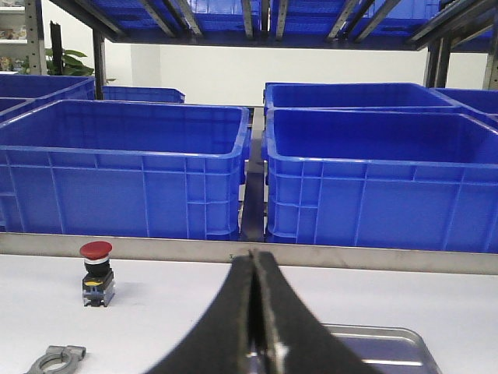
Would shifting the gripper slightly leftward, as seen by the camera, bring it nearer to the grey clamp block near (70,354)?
yes
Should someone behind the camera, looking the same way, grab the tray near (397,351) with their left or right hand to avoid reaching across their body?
right
